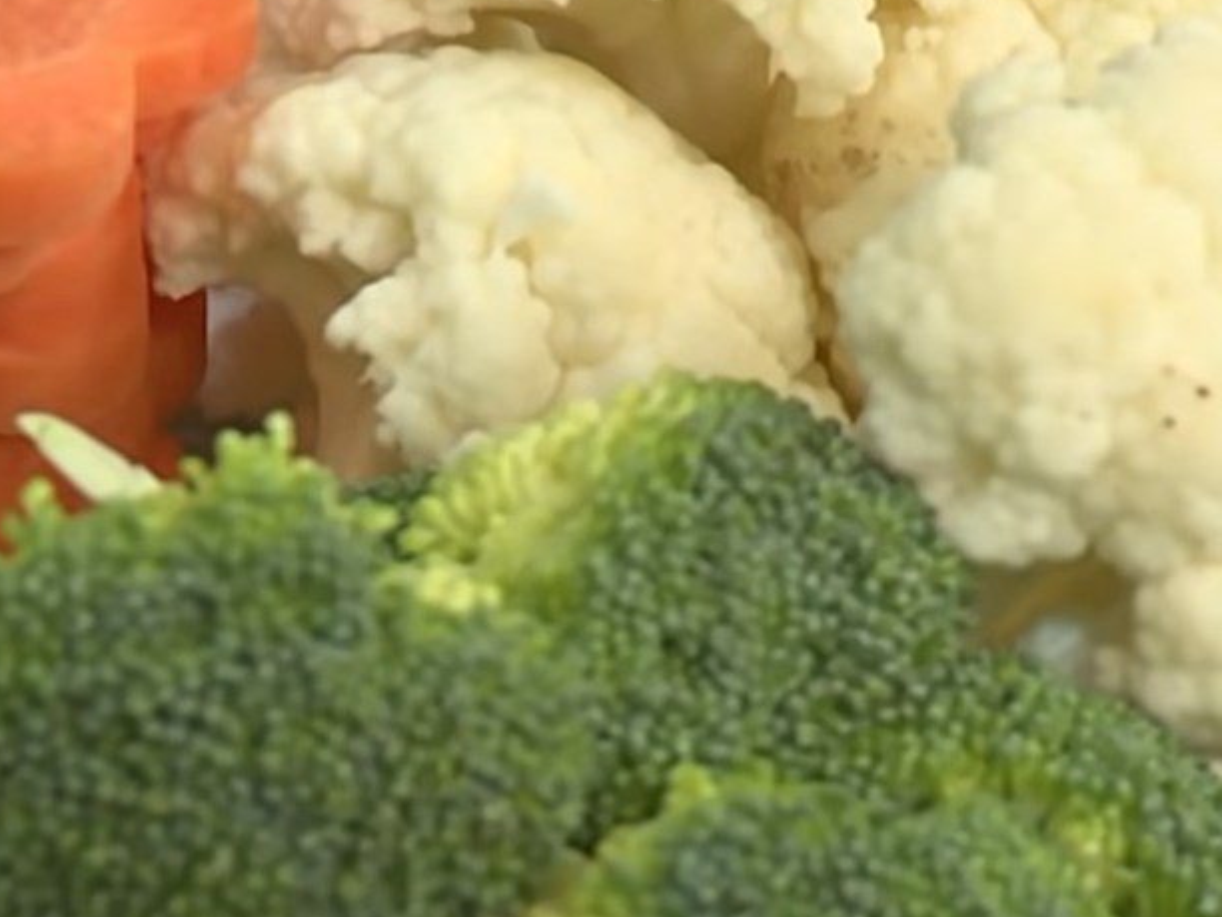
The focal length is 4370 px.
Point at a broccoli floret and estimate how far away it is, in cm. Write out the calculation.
Pixel: (705, 574)
Opposite edges: (434, 486), (961, 646)
Apparent span = sqrt((961 - 434)^2 + (646 - 486)^2) = 551 px
Physical span: about 2.8 cm
Distance = focal length * physical span / apparent span = 4370 * 2.8 / 551 = 22.2 cm
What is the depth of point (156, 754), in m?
0.209
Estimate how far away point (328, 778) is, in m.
0.210
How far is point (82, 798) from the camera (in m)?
0.209
